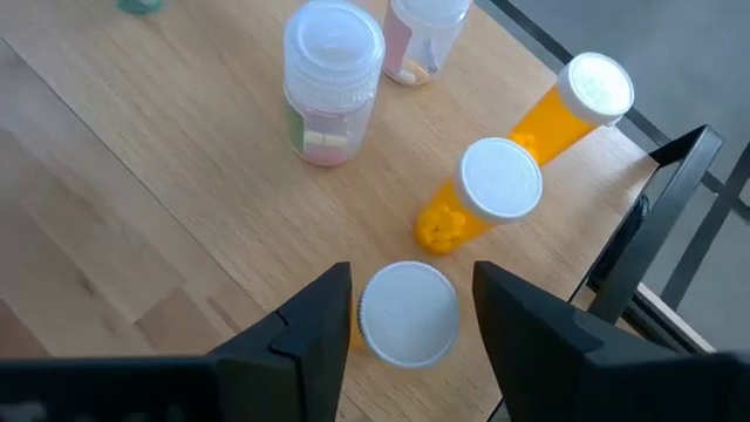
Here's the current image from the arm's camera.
If I push the small orange white-capped medicine bottle at x=490, y=194 from its left side, will it move away from the centre or toward the centre of the photo?
Answer: away from the centre
Suppose the gripper grabbed at its current spot and missed the cap at x=594, y=83; from the camera's view, was the cap at x=594, y=83 to the right or left of the miss?
Answer: right
